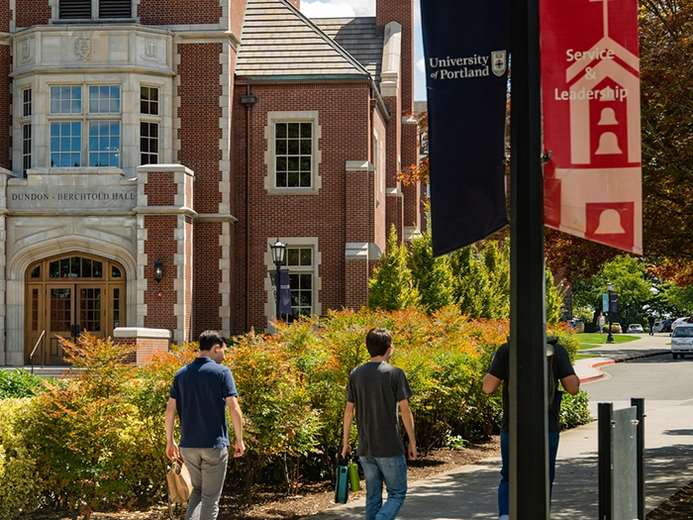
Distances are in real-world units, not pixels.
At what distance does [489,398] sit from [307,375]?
453 centimetres

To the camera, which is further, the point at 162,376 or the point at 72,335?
the point at 72,335

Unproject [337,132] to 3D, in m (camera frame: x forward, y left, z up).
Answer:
(27.52, 0.26, 3.47)

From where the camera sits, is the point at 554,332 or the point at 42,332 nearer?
the point at 554,332

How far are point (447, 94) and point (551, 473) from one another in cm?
359

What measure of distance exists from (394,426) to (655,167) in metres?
4.32

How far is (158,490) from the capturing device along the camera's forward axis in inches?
384

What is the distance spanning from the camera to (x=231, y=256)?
26898mm

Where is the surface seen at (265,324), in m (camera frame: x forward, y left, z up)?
(27.13, 2.17, -1.73)

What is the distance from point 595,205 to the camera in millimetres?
4354

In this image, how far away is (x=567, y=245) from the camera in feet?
35.3

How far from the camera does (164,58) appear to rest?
1024 inches

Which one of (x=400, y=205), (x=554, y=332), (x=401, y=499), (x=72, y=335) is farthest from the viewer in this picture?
(x=400, y=205)

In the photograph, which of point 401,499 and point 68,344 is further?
point 68,344

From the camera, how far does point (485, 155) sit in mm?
4525

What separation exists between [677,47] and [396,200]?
81.5ft

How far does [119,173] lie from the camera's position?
24.6 metres

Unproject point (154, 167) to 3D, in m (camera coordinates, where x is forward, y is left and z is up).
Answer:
(24.45, 4.63, 2.22)

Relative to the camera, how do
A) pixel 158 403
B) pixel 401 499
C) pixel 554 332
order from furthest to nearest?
pixel 554 332 → pixel 158 403 → pixel 401 499

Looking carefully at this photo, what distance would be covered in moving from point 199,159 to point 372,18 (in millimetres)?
11305

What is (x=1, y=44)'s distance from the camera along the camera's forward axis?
26.5m

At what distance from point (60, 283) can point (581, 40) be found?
22440 mm

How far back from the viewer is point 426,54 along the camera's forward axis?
4.64 m
